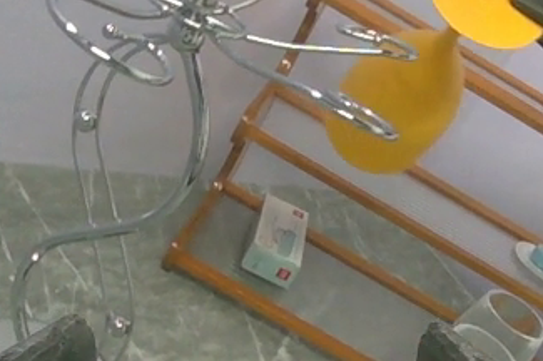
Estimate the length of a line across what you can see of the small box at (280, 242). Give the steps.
Real size ≈ 5.6 cm
Edges: (253, 232), (303, 251)
Size in pixels = √((303 − 253)² + (251 − 232)²) = 53 px
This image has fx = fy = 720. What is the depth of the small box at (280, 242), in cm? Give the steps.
Distance = focal length × real size ÷ size in pixels = 720 × 5.6 ÷ 53 = 76.1 cm
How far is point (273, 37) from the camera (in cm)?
77.6
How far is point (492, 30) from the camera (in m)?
0.375
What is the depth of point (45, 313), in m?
0.596
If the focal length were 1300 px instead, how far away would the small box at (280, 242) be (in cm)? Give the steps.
Distance = focal length × real size ÷ size in pixels = 1300 × 5.6 ÷ 53 = 137.4 cm
